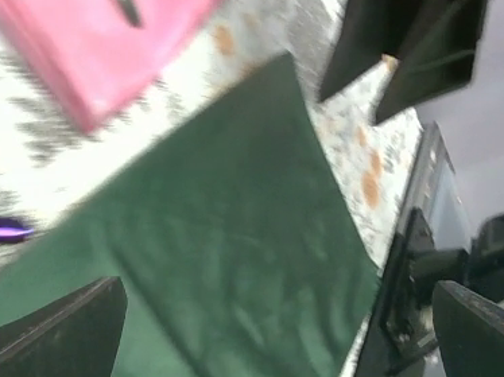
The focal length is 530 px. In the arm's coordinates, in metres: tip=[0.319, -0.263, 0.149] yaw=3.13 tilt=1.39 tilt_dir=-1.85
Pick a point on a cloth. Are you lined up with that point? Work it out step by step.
Cloth: at (231, 241)
Going straight down, the gripper lands at: (20, 331)
Error right in the image ≈ 0.129 m
Error up in the image ≈ 0.079 m
Image right, in the arm's axes = (cos(yaw), sin(yaw)) = (cos(3.13), sin(3.13)) = (-1.000, 0.012)
Image up, in the arm's axes = (-sin(yaw), cos(yaw)) = (-0.012, -1.000)
Move = error right × image right + error up × image up = 0.129 × (-1.000, 0.012) + 0.079 × (-0.012, -1.000) = (-0.130, -0.077) m
Target = tip + move = (0.319, -0.263) + (-0.130, -0.077) = (0.189, -0.340) m
Distance to move = √((-0.130)² + (-0.077)²) = 0.151 m
Lined up (within 0.02 m)? 0.151 ≥ 0.02, so no
